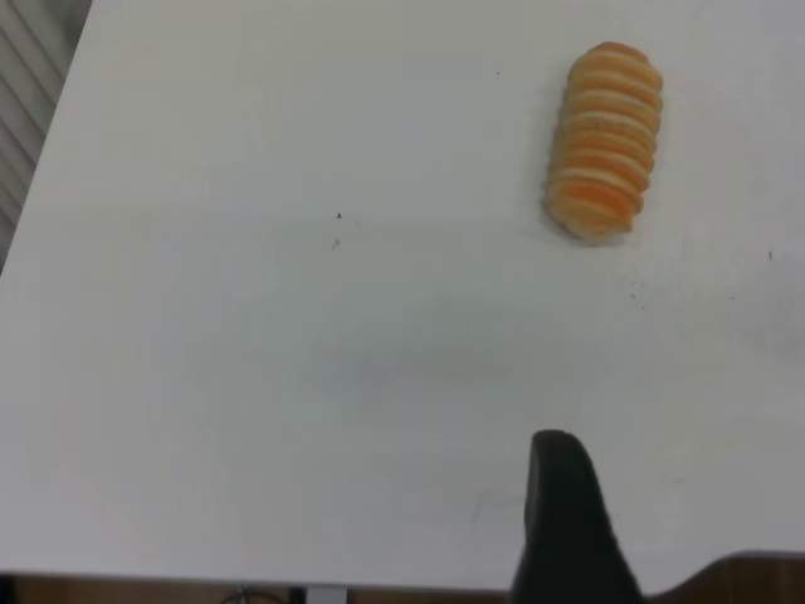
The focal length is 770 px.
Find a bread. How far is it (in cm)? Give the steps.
Position in the image: (605, 145)
Endpoints: (556, 132), (653, 152)
Size in pixels = √((653 − 556)² + (152 − 132)²) = 99 px
Real size ≈ 6.0 cm
Depth = focal length × real size ÷ size in pixels = 770 × 6.0 ÷ 99 = 46.7 cm
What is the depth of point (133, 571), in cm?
39.5
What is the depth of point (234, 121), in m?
0.541
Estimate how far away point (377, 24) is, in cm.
57.7
